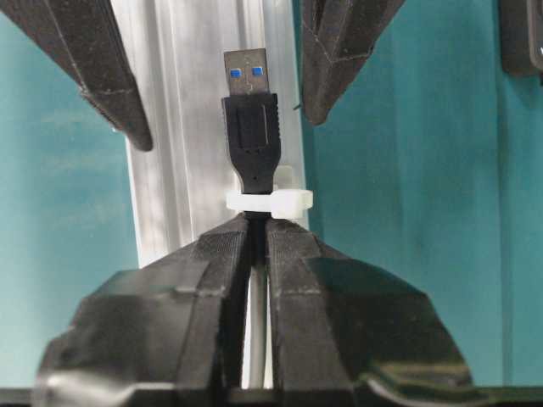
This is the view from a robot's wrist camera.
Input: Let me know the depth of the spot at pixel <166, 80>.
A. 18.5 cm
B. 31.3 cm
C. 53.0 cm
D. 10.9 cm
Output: A. 18.5 cm
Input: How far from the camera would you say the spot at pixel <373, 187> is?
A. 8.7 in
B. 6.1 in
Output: A. 8.7 in
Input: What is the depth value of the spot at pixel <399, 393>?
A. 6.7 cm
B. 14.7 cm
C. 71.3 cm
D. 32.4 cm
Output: A. 6.7 cm
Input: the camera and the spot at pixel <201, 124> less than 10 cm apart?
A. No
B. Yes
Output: A. No
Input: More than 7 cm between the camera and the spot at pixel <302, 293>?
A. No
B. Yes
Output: B. Yes
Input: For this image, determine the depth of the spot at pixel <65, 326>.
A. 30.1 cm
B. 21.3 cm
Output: B. 21.3 cm
